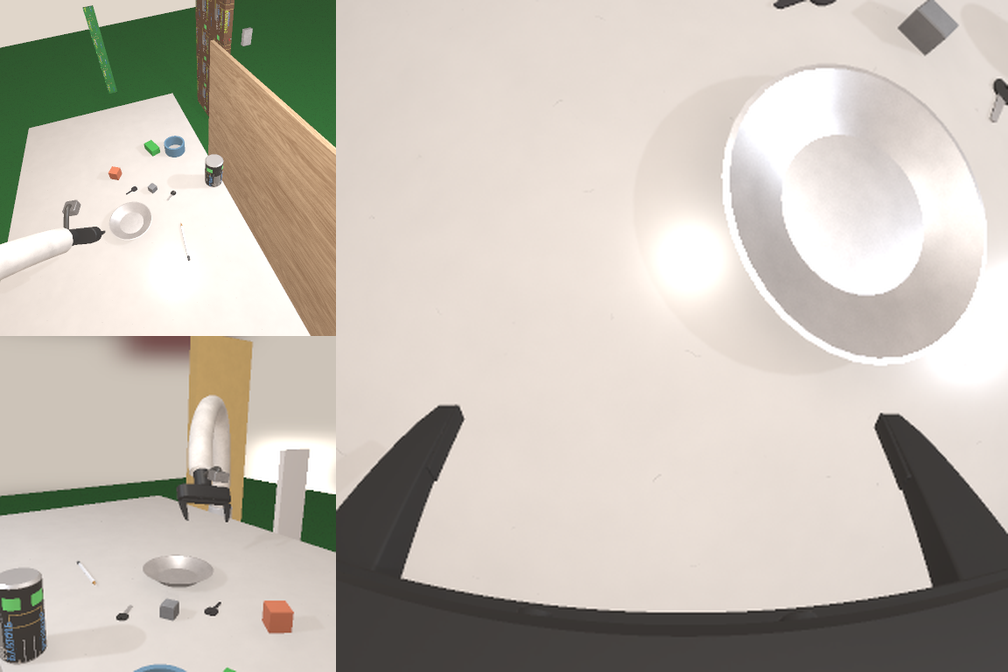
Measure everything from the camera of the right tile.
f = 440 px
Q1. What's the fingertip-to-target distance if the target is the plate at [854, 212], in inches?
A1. 6.5 inches

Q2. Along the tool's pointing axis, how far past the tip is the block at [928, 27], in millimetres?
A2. 207 millimetres

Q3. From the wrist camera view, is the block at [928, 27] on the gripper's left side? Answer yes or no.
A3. no

